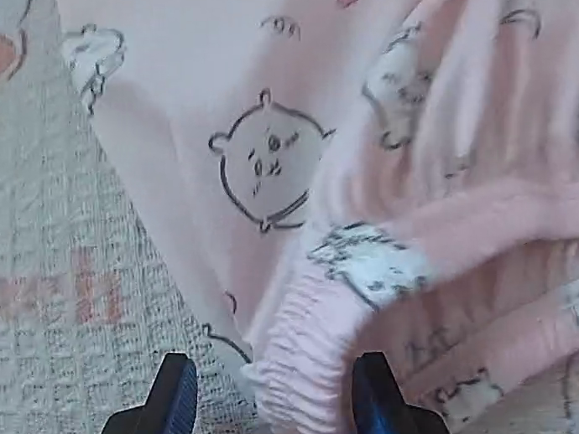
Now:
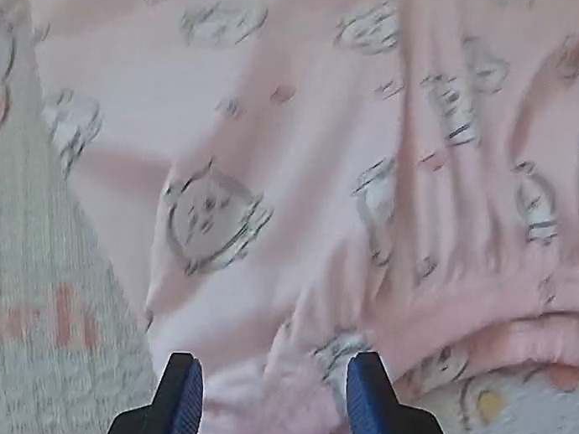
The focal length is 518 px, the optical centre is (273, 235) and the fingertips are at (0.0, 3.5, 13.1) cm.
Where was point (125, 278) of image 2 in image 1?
[161, 239]
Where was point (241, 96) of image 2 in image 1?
[292, 10]
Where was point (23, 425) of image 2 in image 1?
[39, 412]
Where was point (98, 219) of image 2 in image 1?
[125, 169]
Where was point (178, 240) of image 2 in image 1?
[234, 193]
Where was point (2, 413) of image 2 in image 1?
[17, 399]
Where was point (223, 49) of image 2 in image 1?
out of view
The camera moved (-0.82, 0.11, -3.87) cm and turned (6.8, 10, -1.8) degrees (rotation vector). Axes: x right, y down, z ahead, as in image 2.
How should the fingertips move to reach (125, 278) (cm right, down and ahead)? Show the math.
Match in image 1: (161, 239)
Lens distortion: small
With the camera's turn undone = (161, 239) rotated by (-6.8, -10, 1.8) degrees = (59, 298)
Parallax in x = 59 - 125 = -66 px
Pixels from centre = 59 - 273 = -214 px
Depth = (focal length · move right - pixels from centre · move ahead) / parallax = (518 · (-0.82) - (-214) · (-3.87)) / (-66) = (-424.76 - 828.18) / (-66) = -1252.94 / (-66) = 19.0 cm
Right of the camera ≈ -5.6 cm
Down from the camera ≈ 1.6 cm
From the fingertips = (right, down, depth) - fingertips = (-5.6, 1.6, 19.0) - (0.0, 3.5, 13.1) = (-5.6, -1.9, 5.9) cm
Is that point where the fingertips would close? no
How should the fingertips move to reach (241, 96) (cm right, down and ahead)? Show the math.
Match in image 1: (292, 10)
Lens distortion: large, but it has little effect on this depth
With the camera's turn undone = (292, 10) rotated by (-6.8, -10, 1.8) degrees = (208, 78)
Parallax in x = 208 - 241 = -33 px
Pixels from centre = 208 - 273 = -65 px
Depth = (focal length · move right - pixels from centre · move ahead) / parallax = (518 · (-0.82) - (-65) · (-3.87)) / (-33) = (-424.76 - 251.55) / (-33) = -676.31 / (-33) = 20.5 cm
Right of the camera ≈ -1.3 cm
Down from the camera ≈ -5.7 cm
From the fingertips = (right, down, depth) - fingertips = (-1.3, -5.7, 20.5) - (0.0, 3.5, 13.1) = (-1.3, -9.2, 7.4) cm
Is that point where the fingertips would close? no
